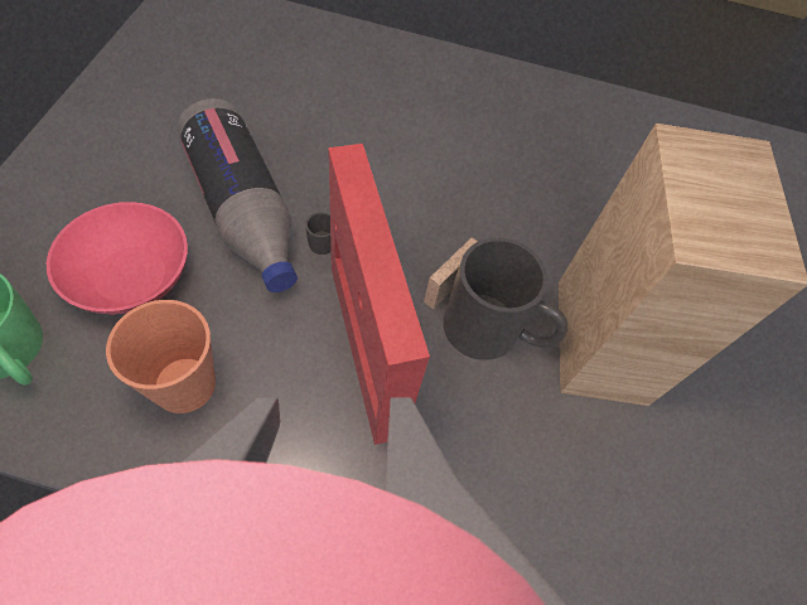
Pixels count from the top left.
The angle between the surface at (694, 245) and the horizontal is 0 deg.
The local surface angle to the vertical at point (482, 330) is 0 deg.
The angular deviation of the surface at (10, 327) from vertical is 2 deg.
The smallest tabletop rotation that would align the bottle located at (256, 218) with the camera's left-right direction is 63 deg.
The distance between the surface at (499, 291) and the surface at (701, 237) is 9 in.
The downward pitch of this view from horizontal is 59 deg.
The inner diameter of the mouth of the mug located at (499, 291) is 3 in.
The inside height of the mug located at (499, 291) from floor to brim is 4 in.
